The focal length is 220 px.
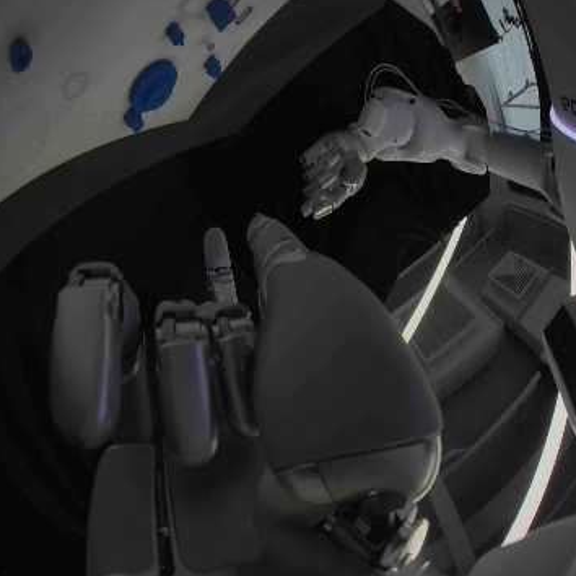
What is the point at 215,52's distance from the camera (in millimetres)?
204

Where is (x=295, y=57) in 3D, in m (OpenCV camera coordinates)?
(0.025, -0.437, 0.411)

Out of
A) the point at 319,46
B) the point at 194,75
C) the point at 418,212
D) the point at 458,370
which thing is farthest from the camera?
the point at 458,370

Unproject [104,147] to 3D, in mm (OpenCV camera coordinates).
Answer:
(-210, -130, 178)

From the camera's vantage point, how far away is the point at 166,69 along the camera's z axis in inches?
5.89

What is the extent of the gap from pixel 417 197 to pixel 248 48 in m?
1.194

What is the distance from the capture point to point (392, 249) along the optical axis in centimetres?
118.5

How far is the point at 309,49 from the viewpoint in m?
0.417

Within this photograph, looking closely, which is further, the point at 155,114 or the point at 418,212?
the point at 418,212

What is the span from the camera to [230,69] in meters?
0.272

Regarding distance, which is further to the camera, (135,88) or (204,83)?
(204,83)

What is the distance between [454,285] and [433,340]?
710 millimetres

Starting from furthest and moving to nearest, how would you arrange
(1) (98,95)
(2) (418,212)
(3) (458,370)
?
(3) (458,370), (2) (418,212), (1) (98,95)

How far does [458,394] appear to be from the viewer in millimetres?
1865

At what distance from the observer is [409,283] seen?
3172 millimetres

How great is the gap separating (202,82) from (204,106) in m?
0.083

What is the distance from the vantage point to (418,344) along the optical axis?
7.779ft

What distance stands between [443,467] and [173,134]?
2438 mm

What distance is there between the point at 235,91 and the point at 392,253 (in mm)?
1105

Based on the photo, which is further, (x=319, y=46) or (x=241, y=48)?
(x=319, y=46)

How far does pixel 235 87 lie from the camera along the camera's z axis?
346 mm

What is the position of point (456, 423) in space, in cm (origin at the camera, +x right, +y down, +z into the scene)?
(167.3, 107.5, 167.0)

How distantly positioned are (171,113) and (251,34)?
0.144 m
